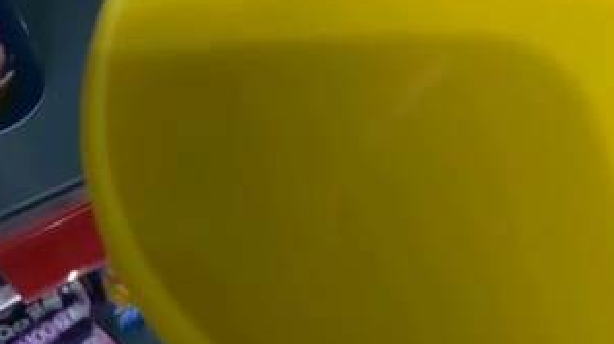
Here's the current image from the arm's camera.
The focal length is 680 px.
Tell which is farther away: pixel x=128, y=328 or pixel x=42, y=44. Pixel x=128, y=328
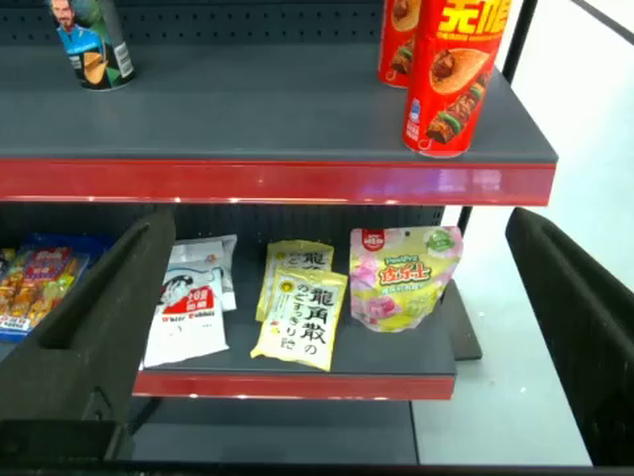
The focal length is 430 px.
Tell which is farther away: pixel x=445, y=336 or pixel x=53, y=164. Pixel x=445, y=336
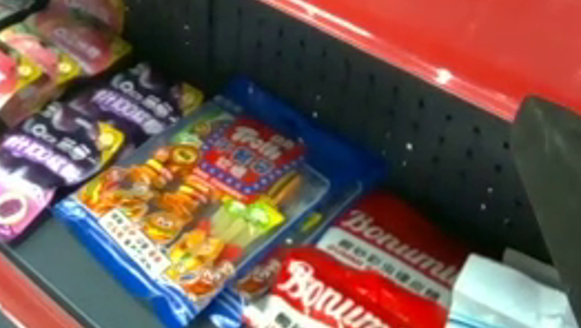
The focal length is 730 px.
Tell which is farther away: pixel x=557, y=123 or pixel x=140, y=300. Pixel x=140, y=300
